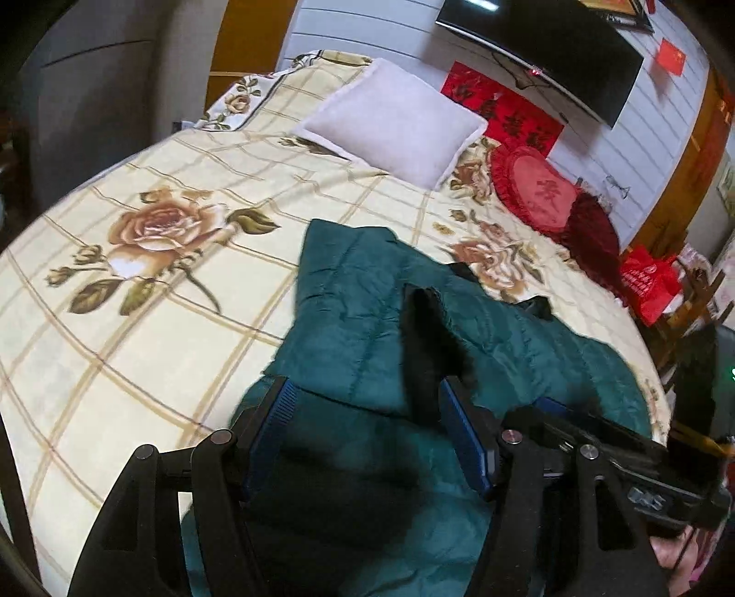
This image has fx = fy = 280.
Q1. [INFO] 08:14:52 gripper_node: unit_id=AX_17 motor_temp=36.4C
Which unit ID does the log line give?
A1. AX_17

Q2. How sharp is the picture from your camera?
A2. The picture is somewhat soft and grainy, but the main things are still easy to make out.

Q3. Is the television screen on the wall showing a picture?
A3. No, it's dark.

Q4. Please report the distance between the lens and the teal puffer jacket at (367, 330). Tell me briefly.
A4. About 20.8 cm.

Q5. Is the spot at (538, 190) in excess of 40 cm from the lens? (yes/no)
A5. Yes.

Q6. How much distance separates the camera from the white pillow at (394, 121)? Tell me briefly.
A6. Roughly 58.2 cm.

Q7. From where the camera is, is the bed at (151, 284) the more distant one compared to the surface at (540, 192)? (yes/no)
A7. No.

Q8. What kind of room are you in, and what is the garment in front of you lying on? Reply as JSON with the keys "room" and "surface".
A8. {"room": "bedroom", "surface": "bed with a cream floral cover"}

